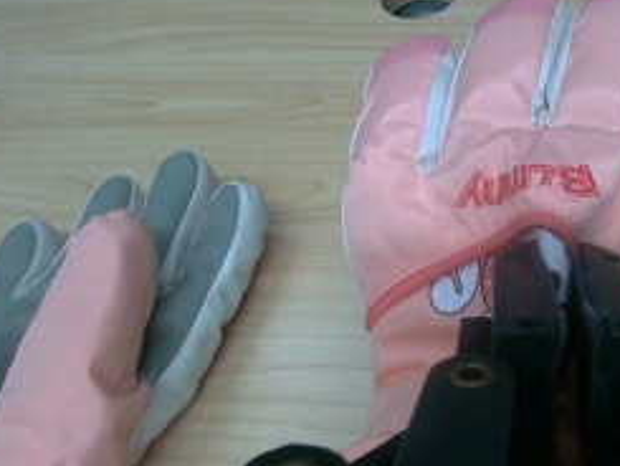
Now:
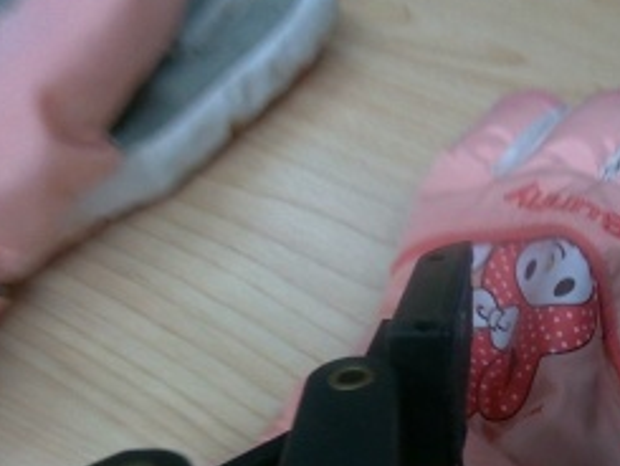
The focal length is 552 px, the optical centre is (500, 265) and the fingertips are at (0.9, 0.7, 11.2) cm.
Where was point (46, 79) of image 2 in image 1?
[93, 356]
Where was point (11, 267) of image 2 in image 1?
out of view
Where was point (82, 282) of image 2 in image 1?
out of view
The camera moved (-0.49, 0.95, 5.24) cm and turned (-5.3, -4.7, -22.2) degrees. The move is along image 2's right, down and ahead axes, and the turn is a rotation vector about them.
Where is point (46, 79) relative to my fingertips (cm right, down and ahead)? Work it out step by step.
In image 1: (93, 356)
Lens distortion: small
Without the rotation = (93, 356) rotated by (5.3, 4.7, 22.2) degrees = (163, 159)
Shift in x = 163 - 46 = 117 px
Pixels from centre = 163 - 500 = -337 px
Depth = (focal length · move right - pixels from centre · move ahead) / shift = (552 · (-0.49) - (-337) · 5.24) / 117 = (-270.48 - (-1765.88)) / 117 = 1495.4 / 117 = 12.8 cm
Right of the camera = (x - centre x) · depth / focal length = (46 - 500) · 12.8 / 552 = -10.5 cm
Down from the camera = (y - centre y) · depth / focal length = (79 - 265) · 12.8 / 552 = -4.3 cm
Offset = (right, down, depth) - fingertips = (-10.5, -4.3, 12.8) - (0.9, 0.7, 11.2) = (-11.4, -5.0, 1.6) cm
Between the fingers? no
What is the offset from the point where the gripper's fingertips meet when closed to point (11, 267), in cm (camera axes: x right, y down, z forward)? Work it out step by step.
In image 1: out of view, so can't triangulate
Depth by eye ≈ 14.2 cm
Right of the camera = (x - centre x) · depth / focal length = (11 - 500) · 14.2 / 552 = -12.6 cm
Down from the camera = (y - centre y) · depth / focal length = (267 - 265) · 14.2 / 552 = 0.1 cm
Offset = (right, down, depth) - fingertips = (-12.6, 0.1, 14.2) - (0.9, 0.7, 11.2) = (-13.5, -0.6, 3.0) cm
Between the fingers? no
